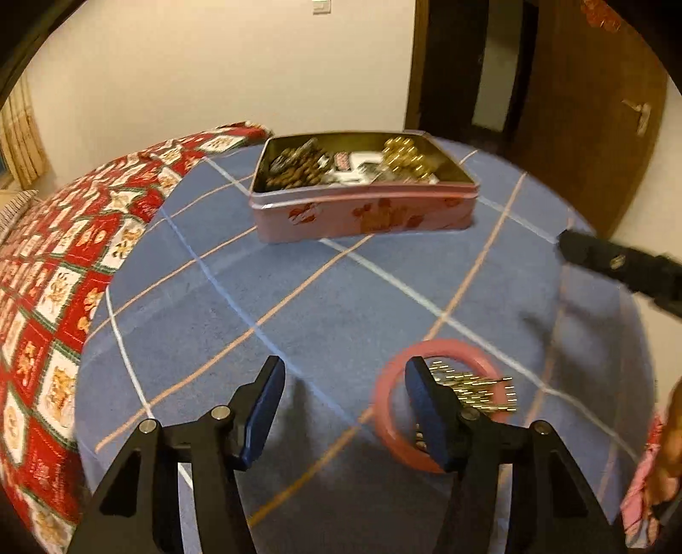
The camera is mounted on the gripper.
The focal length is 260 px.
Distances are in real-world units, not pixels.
Can you measure the spot at pixel (321, 418) to the spot at pixel (484, 205)?
Answer:
274 millimeters
the spot at pixel (363, 354) further than 100 millimeters from cam
(yes/no)
Answer:
Yes
Could you estimate how much farther the spot at pixel (159, 285) is from the camera than the spot at pixel (321, 418)?
Answer:
47 millimeters
